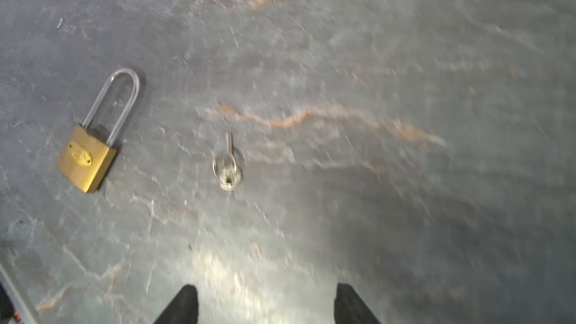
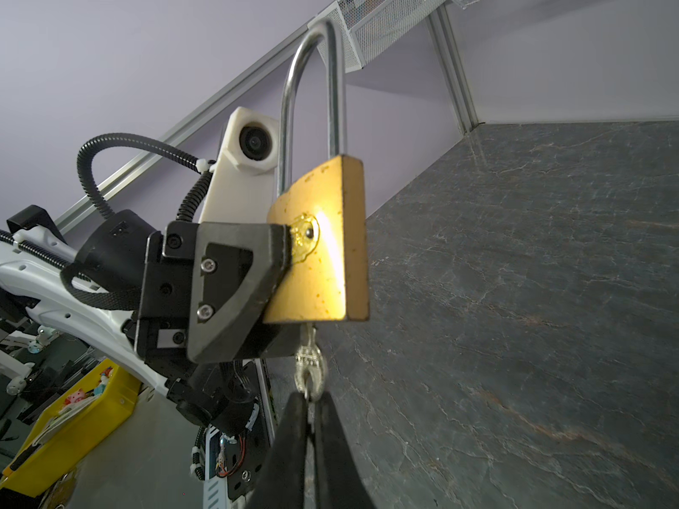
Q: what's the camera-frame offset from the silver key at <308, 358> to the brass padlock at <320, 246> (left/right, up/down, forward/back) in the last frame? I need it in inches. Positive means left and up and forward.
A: (-0.1, 1.4, -0.4)
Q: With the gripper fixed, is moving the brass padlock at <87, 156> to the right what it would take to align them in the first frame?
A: yes
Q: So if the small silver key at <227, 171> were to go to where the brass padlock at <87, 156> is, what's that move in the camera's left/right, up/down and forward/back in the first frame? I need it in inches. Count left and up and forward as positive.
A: (5.4, 0.4, 1.3)
